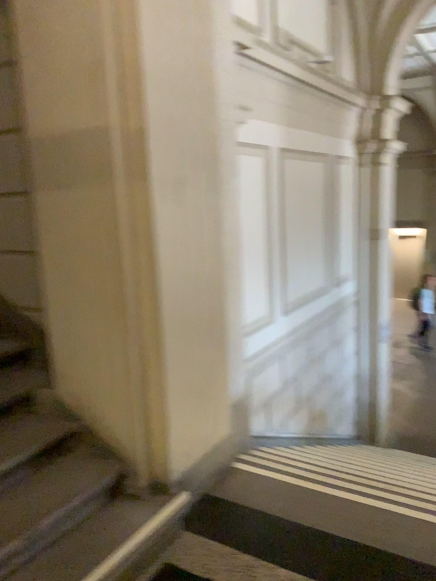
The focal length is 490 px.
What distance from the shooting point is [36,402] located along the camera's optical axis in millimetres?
2484

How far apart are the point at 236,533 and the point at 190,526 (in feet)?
0.71

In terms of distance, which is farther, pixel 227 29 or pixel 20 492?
pixel 227 29

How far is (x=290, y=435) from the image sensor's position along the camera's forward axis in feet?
15.4

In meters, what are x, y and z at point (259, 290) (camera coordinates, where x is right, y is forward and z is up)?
(0.32, 3.86, -0.01)

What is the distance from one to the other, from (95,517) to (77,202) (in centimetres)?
139

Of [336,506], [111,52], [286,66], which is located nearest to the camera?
[111,52]

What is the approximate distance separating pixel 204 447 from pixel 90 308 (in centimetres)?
93

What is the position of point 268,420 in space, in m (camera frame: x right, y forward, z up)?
(0.42, 4.20, -1.13)

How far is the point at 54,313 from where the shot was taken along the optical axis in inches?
93.3

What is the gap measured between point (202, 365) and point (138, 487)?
2.12ft

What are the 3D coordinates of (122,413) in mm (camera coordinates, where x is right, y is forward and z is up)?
(-443, 2240, -572)

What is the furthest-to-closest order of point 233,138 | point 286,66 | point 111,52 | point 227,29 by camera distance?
point 286,66 > point 233,138 > point 227,29 > point 111,52

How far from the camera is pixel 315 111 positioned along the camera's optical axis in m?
4.78

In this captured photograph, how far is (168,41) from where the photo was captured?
2072 mm

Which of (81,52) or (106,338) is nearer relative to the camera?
(81,52)

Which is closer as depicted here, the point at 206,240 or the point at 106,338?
the point at 106,338

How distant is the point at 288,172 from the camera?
4270 mm

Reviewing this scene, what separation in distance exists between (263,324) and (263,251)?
1.95 feet

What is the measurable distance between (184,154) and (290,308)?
100 inches

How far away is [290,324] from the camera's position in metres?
4.49

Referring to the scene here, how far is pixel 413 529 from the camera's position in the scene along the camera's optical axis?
2154 mm

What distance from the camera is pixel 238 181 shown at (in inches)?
124
